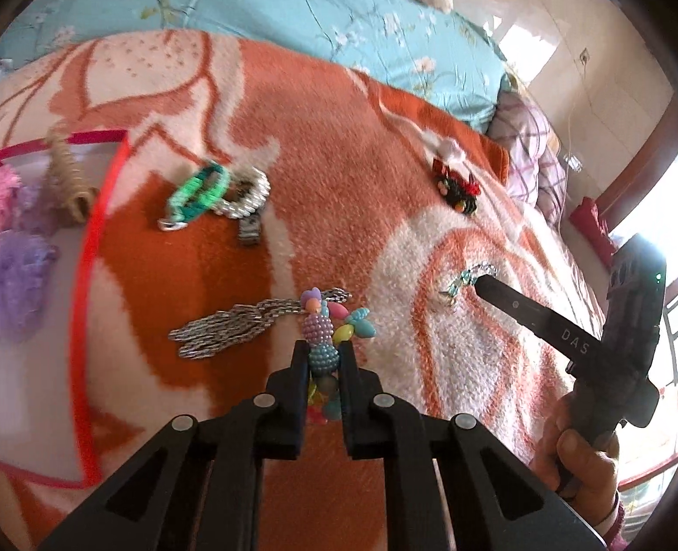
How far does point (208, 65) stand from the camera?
265 mm

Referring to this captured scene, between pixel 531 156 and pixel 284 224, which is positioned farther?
pixel 531 156

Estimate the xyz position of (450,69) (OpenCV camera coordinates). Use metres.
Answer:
(0.282, -0.504, 0.474)

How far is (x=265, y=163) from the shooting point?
10.70 inches

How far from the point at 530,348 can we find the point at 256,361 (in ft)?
0.996

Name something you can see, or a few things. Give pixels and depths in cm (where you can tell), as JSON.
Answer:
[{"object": "red-rimmed tray", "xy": [92, 238], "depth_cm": 12.3}, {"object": "pastel bead bracelet", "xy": [322, 339]}, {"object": "blanket", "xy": [335, 177], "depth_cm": 29.1}, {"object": "silver chain", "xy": [231, 330]}]

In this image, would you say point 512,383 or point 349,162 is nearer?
point 512,383

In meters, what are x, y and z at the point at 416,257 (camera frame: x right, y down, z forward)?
(0.079, -0.019, 0.266)

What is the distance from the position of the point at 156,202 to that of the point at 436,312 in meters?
0.270

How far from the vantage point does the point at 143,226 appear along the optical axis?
0.170 m

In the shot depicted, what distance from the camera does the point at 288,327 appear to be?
18.6 cm

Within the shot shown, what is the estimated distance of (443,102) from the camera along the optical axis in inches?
21.72

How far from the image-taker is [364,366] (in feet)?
0.587

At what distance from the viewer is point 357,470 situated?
0.442 feet

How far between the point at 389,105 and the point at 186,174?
16.29 inches

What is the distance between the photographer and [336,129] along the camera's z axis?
1.083ft

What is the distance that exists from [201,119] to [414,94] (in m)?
0.497

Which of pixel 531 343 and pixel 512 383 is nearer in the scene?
pixel 512 383
